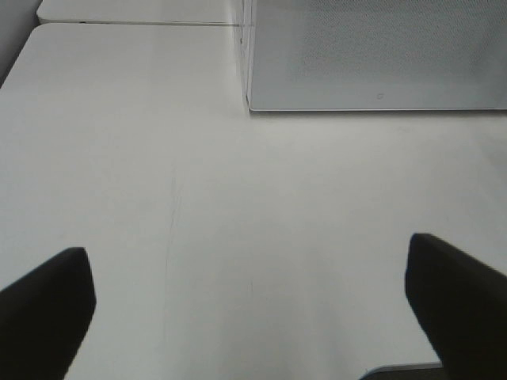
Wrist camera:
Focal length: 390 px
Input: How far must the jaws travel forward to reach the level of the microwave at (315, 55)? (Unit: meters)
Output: ~0.394 meters
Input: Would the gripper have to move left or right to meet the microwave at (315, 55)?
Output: right
